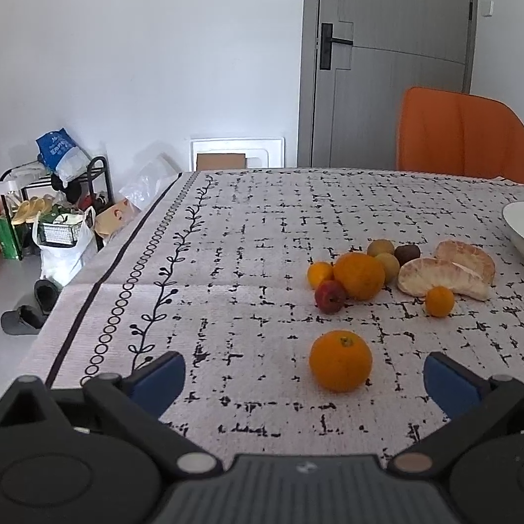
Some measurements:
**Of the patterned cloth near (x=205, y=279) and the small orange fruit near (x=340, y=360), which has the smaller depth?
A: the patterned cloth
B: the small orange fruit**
B

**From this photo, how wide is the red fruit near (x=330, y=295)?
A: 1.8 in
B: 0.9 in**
B

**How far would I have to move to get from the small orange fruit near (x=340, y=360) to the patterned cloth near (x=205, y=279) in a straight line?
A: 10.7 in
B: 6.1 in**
B

